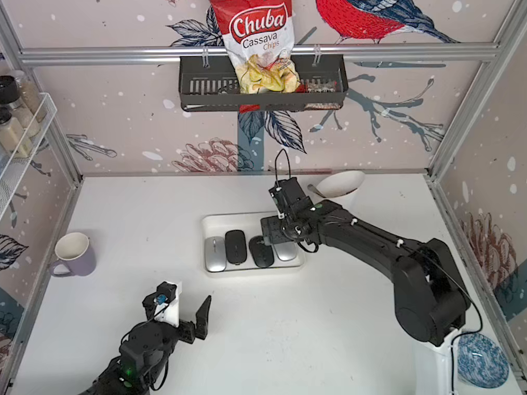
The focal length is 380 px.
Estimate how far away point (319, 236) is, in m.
0.70
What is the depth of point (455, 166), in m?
1.18
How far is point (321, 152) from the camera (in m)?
1.23
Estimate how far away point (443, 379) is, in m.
0.59
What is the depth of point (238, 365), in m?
0.84
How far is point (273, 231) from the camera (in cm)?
88.1
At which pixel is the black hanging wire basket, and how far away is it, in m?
(207, 83), 0.950 m
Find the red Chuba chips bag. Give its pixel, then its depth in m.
(264, 63), 0.867 m
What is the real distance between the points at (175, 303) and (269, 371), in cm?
29.1
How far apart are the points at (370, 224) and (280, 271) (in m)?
0.39
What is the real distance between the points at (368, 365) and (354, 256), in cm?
35.7
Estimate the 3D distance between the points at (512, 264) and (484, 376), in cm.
29.4
